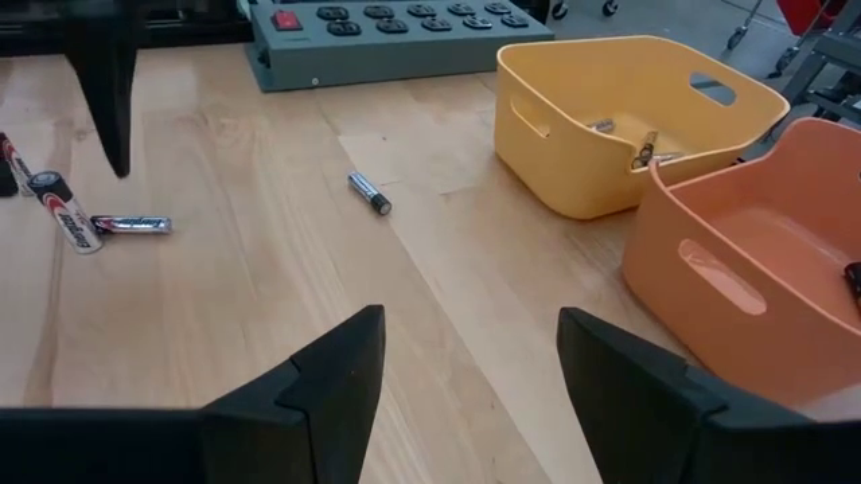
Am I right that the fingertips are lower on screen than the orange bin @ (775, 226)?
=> yes
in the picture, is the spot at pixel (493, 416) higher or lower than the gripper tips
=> lower
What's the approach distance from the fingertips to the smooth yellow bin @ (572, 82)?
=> 314 millimeters
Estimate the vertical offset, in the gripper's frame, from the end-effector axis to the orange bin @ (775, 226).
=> down: 49 millimeters
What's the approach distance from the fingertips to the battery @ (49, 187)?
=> 115 millimeters
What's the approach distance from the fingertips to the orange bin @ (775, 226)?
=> 223 millimeters
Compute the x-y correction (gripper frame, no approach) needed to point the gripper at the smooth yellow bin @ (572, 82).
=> right: 112 millimeters and up: 54 millimeters
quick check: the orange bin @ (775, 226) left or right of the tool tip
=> right
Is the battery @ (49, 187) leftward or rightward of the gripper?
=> left
